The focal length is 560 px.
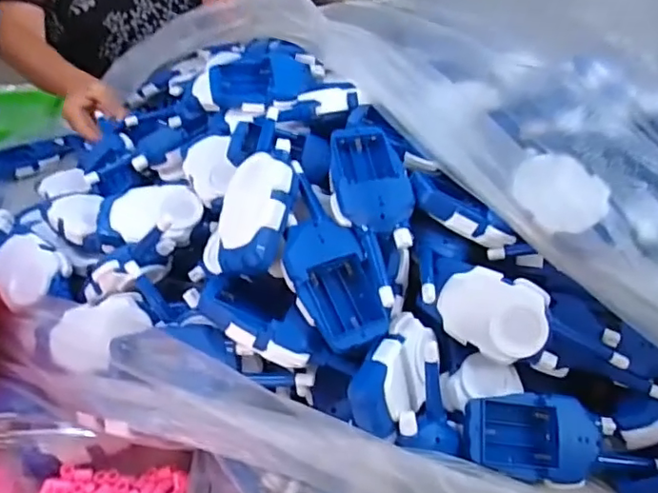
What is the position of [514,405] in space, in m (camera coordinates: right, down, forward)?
(0.150, 0.129, 0.449)

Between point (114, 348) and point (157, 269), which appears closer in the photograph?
point (114, 348)

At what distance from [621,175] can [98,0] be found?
1.011 m

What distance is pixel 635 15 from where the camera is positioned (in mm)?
613

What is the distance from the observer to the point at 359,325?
436 millimetres

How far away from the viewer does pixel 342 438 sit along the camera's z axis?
0.406m

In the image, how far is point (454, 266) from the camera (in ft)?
1.536

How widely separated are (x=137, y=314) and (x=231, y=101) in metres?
0.244

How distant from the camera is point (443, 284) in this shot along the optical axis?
456 millimetres

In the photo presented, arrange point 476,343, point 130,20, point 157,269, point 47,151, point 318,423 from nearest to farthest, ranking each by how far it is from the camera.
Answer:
1. point 318,423
2. point 476,343
3. point 157,269
4. point 47,151
5. point 130,20

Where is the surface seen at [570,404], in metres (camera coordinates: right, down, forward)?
(0.191, 0.124, 0.436)

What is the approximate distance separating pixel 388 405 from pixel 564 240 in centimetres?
19.6

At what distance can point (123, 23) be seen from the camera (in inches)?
43.59

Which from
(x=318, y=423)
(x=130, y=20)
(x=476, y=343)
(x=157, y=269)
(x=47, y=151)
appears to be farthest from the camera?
(x=130, y=20)

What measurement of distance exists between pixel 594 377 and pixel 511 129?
9.89 inches

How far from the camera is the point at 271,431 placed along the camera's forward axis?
0.411 meters

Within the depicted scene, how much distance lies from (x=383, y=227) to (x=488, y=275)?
0.093 m

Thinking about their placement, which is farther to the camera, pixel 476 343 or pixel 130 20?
pixel 130 20

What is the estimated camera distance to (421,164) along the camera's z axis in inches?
20.37

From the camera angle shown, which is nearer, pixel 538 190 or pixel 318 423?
pixel 318 423

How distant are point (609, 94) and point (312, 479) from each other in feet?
1.534

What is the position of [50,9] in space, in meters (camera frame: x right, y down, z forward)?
(-0.512, -0.438, 1.061)

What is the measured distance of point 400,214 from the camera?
0.460 meters
